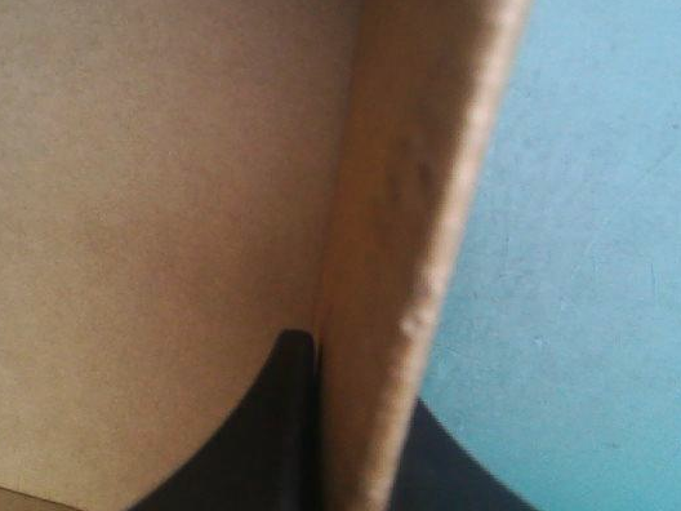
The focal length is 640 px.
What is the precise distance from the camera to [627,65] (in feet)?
0.737

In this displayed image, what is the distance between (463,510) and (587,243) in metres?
0.182

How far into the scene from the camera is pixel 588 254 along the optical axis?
0.232m

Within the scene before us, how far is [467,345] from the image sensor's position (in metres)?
0.239

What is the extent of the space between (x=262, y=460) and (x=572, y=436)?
194mm

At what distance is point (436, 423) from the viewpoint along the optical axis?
0.090m

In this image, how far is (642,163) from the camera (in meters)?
0.229

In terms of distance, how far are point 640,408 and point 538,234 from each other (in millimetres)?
74

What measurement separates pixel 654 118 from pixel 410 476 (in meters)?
0.197

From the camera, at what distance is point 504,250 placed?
233 mm

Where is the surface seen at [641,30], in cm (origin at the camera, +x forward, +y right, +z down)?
(22.3, 10.5, -7.9)

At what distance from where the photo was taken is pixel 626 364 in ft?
0.782

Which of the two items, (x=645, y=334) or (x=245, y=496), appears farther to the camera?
(x=645, y=334)

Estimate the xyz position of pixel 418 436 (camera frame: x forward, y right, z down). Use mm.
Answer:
(86, 10, 24)

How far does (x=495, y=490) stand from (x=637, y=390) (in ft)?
0.622

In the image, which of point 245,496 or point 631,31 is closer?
point 245,496

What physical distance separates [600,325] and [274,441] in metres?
0.184

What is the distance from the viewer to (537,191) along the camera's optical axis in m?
0.229

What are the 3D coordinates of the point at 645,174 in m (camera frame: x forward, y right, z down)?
(0.229, 0.108, -0.029)

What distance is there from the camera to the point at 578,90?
226mm
